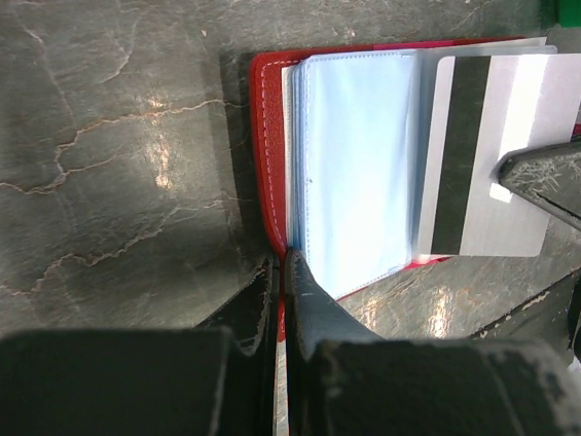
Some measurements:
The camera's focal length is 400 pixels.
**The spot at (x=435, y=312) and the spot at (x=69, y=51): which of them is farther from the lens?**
the spot at (x=435, y=312)

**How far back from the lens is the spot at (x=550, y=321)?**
around 35.2 centimetres

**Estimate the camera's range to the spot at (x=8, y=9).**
around 8.9 centimetres

